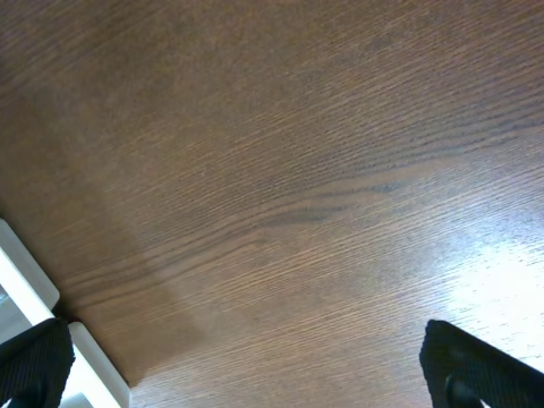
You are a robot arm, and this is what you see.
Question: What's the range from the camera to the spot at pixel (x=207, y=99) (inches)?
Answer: Around 9.6 in.

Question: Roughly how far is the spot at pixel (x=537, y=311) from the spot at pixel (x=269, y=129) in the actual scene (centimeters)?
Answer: Straight line: 22.3 cm.

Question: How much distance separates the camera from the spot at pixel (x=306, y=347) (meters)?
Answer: Close to 0.284 m.

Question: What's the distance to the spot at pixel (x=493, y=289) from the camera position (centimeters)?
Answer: About 26.4 cm from the camera.

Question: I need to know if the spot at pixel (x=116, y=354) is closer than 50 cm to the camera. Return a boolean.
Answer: true

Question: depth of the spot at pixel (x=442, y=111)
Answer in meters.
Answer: Maybe 0.239 m.

